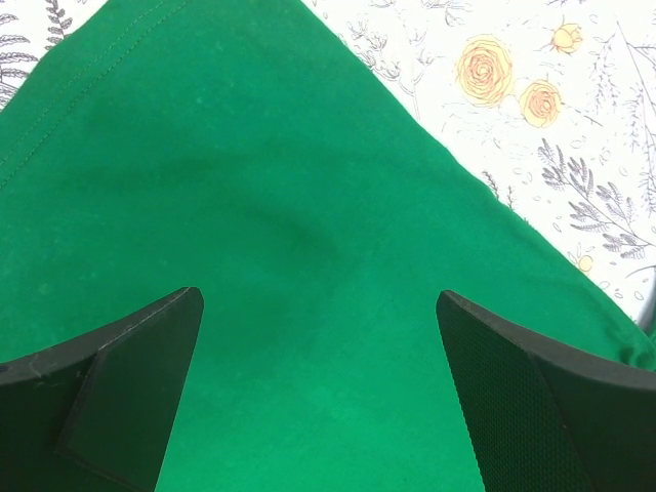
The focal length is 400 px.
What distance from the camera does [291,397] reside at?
223mm

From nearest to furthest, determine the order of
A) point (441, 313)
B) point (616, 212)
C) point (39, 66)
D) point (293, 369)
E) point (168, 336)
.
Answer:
point (168, 336), point (441, 313), point (39, 66), point (293, 369), point (616, 212)

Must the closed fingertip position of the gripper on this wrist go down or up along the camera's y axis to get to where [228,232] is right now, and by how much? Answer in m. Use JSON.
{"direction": "up", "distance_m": 0.027}

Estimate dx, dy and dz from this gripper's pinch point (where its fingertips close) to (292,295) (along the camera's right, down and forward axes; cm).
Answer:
(-1.3, 0.6, 6.6)

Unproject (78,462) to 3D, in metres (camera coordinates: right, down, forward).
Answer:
(-0.046, 0.041, 0.076)

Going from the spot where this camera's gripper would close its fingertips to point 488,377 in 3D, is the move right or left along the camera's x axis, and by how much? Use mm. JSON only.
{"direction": "right", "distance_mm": 45}

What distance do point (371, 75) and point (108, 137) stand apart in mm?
132

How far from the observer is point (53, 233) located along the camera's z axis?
0.610 feet

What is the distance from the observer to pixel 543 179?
0.777ft

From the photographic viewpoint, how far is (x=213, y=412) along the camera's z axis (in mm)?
215

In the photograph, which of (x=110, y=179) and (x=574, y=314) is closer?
(x=110, y=179)

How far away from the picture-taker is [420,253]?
22.7 centimetres

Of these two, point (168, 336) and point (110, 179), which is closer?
point (168, 336)

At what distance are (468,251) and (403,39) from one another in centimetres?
12.1

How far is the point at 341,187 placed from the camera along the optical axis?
212 mm

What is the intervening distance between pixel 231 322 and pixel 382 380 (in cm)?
9.4

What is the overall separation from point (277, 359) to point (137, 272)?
8.5 centimetres

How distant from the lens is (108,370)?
0.086m

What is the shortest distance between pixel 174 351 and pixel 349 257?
115 mm

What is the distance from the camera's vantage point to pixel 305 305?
0.217 meters

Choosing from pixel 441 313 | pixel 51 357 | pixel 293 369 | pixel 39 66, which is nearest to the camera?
pixel 51 357

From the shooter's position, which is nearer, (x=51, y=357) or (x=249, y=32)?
(x=51, y=357)

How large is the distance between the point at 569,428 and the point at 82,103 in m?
0.211

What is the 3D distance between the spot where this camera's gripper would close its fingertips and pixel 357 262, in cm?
7.4

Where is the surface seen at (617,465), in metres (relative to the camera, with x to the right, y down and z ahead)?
(0.046, 0.033, 0.061)

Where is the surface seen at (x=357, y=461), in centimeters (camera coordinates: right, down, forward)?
(2.2, 12.6, 23.7)

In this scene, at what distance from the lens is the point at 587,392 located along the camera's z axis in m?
0.065
